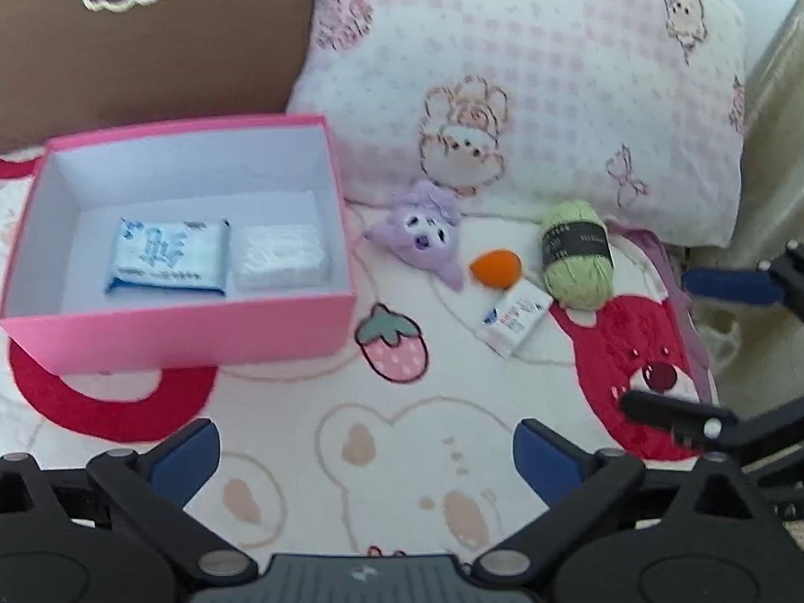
Since the small white packet at (525, 303) won't move, the pink box at (240, 169) must go to the right in the image to meet it.
The horizontal direction the purple plush at (418, 230) must move in the image to reach the pink box at (240, 169) is left.
